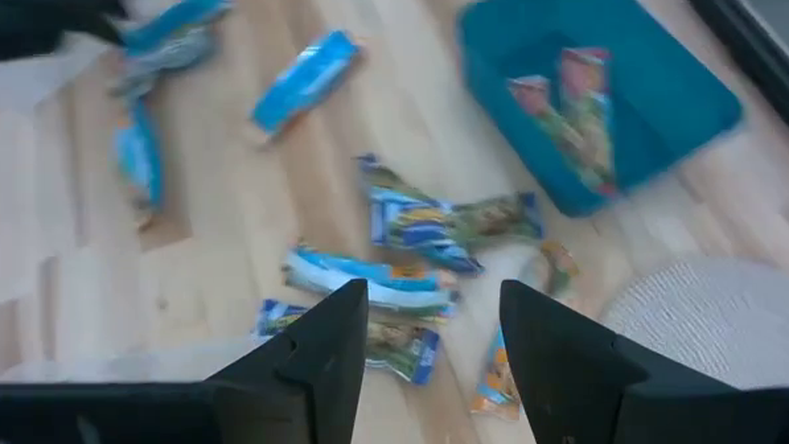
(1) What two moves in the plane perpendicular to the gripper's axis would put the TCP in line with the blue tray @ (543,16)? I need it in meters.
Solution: right by 0.120; up by 0.093
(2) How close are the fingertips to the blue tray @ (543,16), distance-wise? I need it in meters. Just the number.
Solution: 0.353
